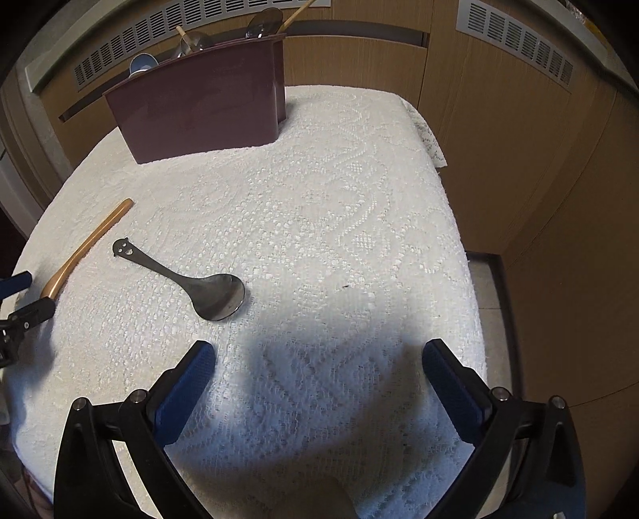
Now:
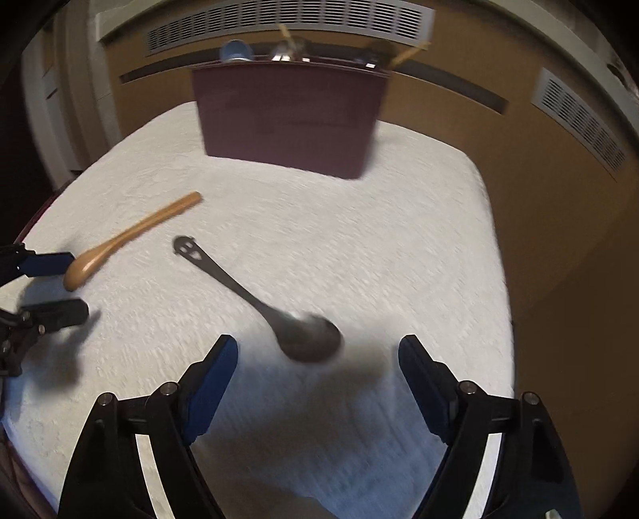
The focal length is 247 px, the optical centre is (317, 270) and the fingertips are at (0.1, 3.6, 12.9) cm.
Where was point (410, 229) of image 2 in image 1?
[325, 173]
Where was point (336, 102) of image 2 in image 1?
[233, 80]
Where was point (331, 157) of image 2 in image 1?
[240, 129]
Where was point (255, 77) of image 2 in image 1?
[157, 82]
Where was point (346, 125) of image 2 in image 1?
[248, 97]
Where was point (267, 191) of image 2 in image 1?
[187, 178]
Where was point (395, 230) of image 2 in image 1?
[308, 177]
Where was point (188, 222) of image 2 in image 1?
[123, 227]
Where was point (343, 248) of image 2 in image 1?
[253, 207]
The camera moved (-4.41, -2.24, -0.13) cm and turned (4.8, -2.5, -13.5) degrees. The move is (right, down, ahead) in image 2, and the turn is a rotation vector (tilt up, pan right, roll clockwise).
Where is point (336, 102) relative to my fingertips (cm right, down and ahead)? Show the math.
In image 1: (233, 80)
Lens distortion: too large to triangulate
Depth ≈ 15.9 cm
Right of the camera ≈ 1.5 cm
Down from the camera ≈ -13.1 cm
Offset = (right, down, depth) - fingertips = (1.5, -13.1, 15.9) - (0.1, 3.6, 12.9) = (1.4, -16.7, 3.0) cm
Between the fingers? no
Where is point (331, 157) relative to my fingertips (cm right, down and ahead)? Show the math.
In image 1: (240, 129)
Lens distortion: too large to triangulate
Depth ≈ 20.1 cm
Right of the camera ≈ 1.2 cm
Down from the camera ≈ -10.1 cm
Offset = (right, down, depth) - fingertips = (1.2, -10.1, 20.1) - (0.1, 3.6, 12.9) = (1.1, -13.7, 7.2) cm
Between the fingers? no
